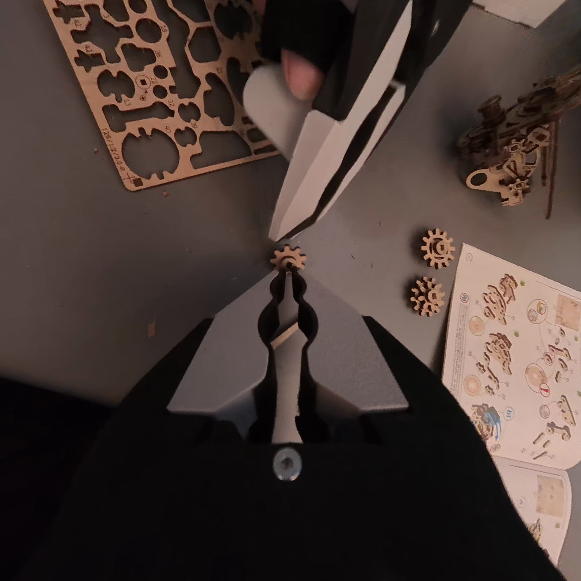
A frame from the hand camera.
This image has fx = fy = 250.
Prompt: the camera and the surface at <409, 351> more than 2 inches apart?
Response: yes

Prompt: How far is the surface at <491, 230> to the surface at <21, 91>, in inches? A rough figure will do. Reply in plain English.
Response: Close to 13 inches.

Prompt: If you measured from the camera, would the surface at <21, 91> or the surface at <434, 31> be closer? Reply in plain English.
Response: The surface at <434, 31>, by the look of it.

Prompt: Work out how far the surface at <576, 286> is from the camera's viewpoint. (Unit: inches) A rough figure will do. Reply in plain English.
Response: Its depth is about 9 inches.

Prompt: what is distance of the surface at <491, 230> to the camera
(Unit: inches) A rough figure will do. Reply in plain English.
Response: Maybe 8 inches.

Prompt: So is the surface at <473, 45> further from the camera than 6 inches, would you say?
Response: yes

